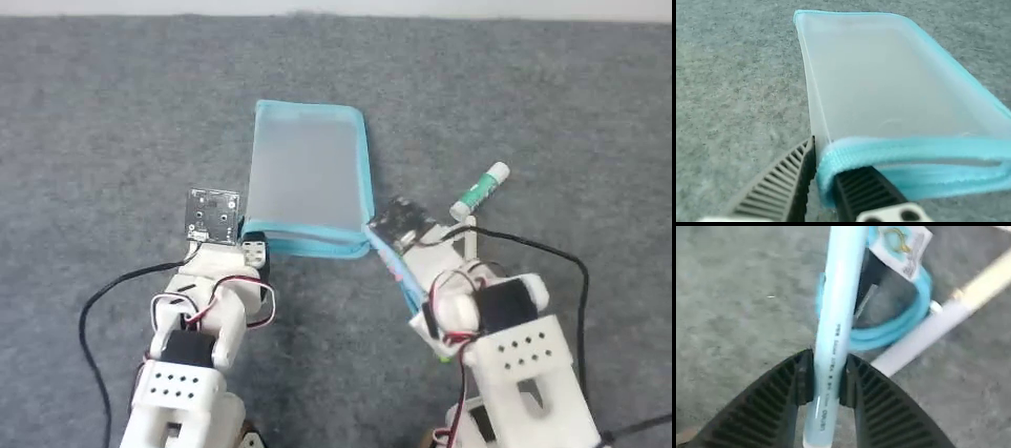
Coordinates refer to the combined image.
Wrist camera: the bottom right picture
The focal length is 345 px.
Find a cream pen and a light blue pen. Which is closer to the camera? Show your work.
Cream pen: at (991, 283), depth ≈ 17.1 cm
Light blue pen: at (846, 271), depth ≈ 11.6 cm
Depths: 11.6 < 17.1
Closer to the camera: light blue pen
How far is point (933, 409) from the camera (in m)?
0.20
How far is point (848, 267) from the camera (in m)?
0.12
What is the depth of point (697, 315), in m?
0.18
